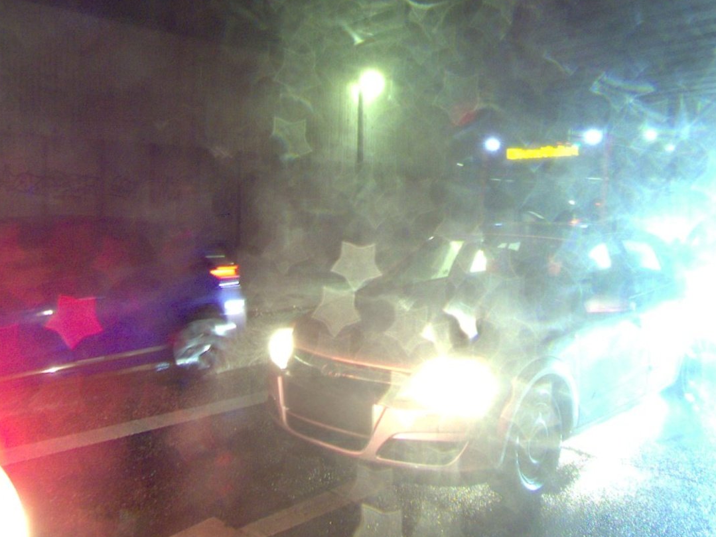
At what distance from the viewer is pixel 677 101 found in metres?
23.8

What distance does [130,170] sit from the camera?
11.8 metres

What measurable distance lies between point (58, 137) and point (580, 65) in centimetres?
1390

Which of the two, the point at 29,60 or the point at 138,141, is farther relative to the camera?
the point at 138,141

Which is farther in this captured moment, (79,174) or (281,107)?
(281,107)

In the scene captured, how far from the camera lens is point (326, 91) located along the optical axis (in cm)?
1553

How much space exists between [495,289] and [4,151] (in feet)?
27.7

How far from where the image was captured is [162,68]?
12134mm

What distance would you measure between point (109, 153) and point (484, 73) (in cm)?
1204

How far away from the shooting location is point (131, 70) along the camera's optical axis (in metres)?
11.7

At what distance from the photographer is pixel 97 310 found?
16.8 ft

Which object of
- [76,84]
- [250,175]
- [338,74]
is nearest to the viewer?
[76,84]

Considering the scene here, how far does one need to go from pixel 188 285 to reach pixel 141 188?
22.8ft

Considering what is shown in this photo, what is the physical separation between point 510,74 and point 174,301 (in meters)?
15.5

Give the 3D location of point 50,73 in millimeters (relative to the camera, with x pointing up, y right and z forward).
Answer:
(3186, -5230, 10511)

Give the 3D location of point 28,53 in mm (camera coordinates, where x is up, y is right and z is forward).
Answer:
(3427, -5465, 10198)

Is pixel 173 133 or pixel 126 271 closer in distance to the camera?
pixel 126 271

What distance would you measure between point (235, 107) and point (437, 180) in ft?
24.5

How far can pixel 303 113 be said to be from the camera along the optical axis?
1505cm

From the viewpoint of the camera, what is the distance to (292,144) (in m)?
14.8

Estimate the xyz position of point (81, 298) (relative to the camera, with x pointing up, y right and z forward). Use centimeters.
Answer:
(-23, -216, 498)

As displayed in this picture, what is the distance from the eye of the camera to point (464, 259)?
578 centimetres

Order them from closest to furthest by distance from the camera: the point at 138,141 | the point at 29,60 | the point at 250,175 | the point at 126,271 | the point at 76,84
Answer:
the point at 126,271, the point at 29,60, the point at 76,84, the point at 138,141, the point at 250,175
